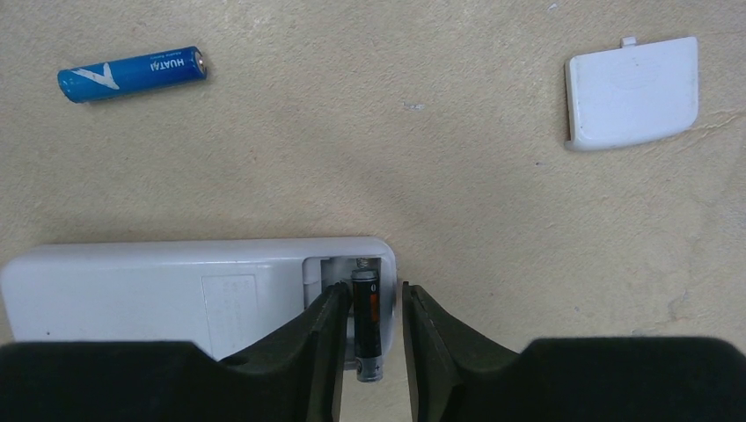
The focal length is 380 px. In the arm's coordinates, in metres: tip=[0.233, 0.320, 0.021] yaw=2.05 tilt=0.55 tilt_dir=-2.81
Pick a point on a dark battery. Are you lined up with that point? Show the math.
Dark battery: at (366, 285)
Going straight down, the gripper lands at: (375, 283)
Offset right in the picture: about -0.004 m
Offset up in the picture: about 0.003 m
Picture right, in the arm's axes = (cos(yaw), sin(yaw)) = (cos(2.05), sin(2.05)) = (-0.461, 0.887)
Picture up, in the arm's axes = (-sin(yaw), cos(yaw)) = (-0.887, -0.461)
Move = offset right * picture right + offset up * picture up = -0.004 * (-0.461, 0.887) + 0.003 * (-0.887, -0.461) = (-0.001, -0.005) m
New position = tip + move = (0.233, 0.320) + (-0.001, -0.005) = (0.232, 0.315) m
Distance to move = sqrt((-0.001)^2 + (-0.005)^2) = 0.005 m
Lined up (within 0.02 m)? 0.005 < 0.02, so yes
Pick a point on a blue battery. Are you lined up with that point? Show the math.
Blue battery: at (102, 81)
Going straight down, the gripper lands at: (375, 283)
Offset right in the picture: about -0.085 m
Offset up in the picture: about 0.073 m
Picture right, in the arm's axes = (cos(yaw), sin(yaw)) = (cos(2.05), sin(2.05)) = (-0.461, 0.887)
Picture up, in the arm's axes = (-sin(yaw), cos(yaw)) = (-0.887, -0.461)
Move = offset right * picture right + offset up * picture up = -0.085 * (-0.461, 0.887) + 0.073 * (-0.887, -0.461) = (-0.026, -0.109) m
New position = tip + move = (0.233, 0.320) + (-0.026, -0.109) = (0.207, 0.211) m
Distance to move = sqrt((-0.026)^2 + (-0.109)^2) = 0.112 m
Lined up (within 0.02 m)? 0.112 >= 0.02, so no
